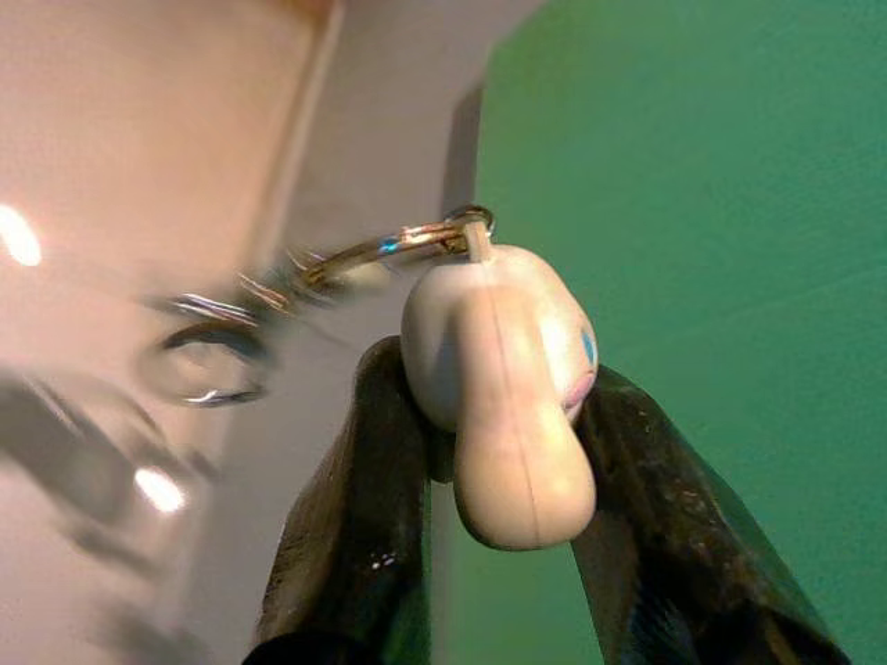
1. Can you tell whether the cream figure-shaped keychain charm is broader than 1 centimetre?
yes
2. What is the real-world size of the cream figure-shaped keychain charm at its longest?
around 3.6 centimetres
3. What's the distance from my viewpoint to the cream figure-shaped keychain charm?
around 6.5 centimetres
